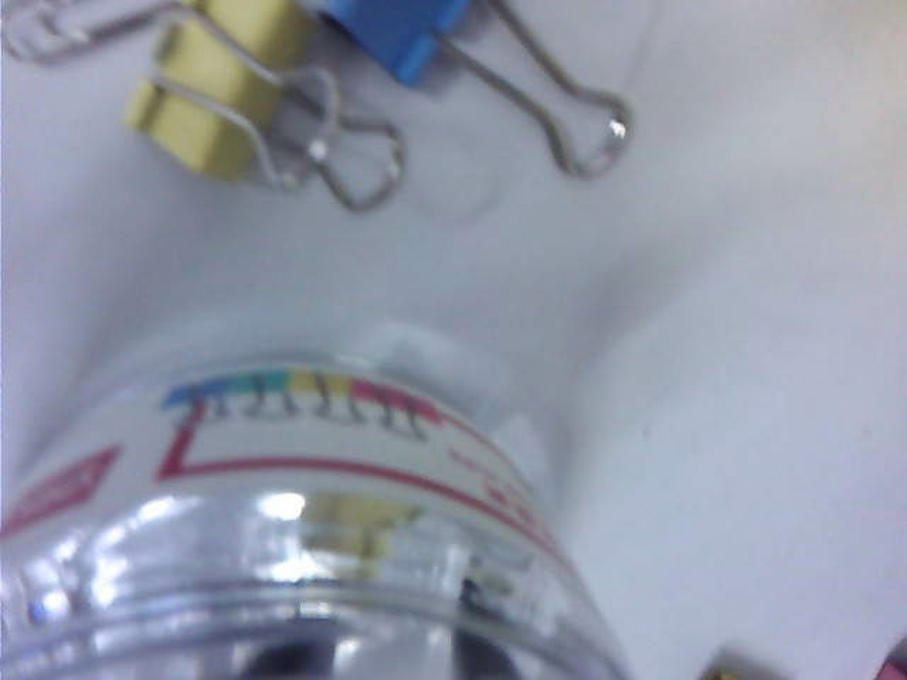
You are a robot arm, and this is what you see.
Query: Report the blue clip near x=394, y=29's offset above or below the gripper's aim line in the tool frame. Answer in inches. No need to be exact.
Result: 3 up
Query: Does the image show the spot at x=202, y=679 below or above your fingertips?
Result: Below.
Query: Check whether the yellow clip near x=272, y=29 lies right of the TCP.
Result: No.
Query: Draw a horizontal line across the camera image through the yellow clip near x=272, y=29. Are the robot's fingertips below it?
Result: Yes.
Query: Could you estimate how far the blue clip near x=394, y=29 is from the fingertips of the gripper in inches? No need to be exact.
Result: 3
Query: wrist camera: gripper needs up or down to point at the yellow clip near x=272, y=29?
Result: up
